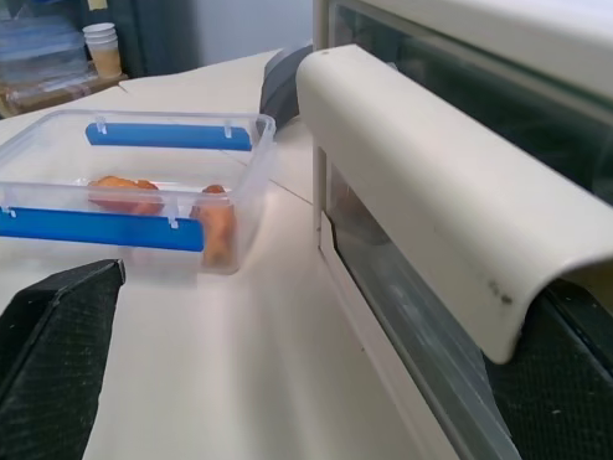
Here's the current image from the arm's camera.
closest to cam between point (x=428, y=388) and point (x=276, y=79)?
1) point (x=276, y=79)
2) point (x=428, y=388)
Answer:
2
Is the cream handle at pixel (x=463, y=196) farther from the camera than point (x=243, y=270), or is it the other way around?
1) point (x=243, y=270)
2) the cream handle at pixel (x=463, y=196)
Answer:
1
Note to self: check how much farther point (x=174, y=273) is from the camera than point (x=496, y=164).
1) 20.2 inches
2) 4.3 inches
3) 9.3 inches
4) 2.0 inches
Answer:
3
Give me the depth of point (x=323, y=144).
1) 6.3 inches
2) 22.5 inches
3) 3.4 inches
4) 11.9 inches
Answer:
1
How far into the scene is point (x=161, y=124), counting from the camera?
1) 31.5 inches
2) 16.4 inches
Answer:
2
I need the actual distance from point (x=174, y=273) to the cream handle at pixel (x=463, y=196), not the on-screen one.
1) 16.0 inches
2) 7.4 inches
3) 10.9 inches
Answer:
3
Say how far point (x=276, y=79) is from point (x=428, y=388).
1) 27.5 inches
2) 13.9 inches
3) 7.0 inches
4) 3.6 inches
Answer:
2
